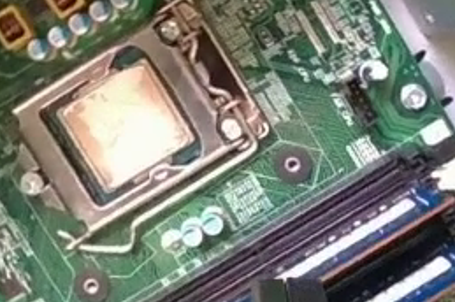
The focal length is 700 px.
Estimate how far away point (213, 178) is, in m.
0.219
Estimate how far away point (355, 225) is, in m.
0.212
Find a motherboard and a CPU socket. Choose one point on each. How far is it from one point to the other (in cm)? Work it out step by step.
Motherboard: at (28, 92), depth: about 21.5 cm
CPU socket: at (157, 116), depth: about 21.3 cm
Difference in the image plane: about 4.1 cm
Depth difference = 21.5 - 21.3 = 0.2 cm
Total distance = sqrt(difference in the image plane^2 + depth difference^2) = sqrt(4.1^2 + 0.2^2) = 4.1 cm
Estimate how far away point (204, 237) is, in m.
0.220
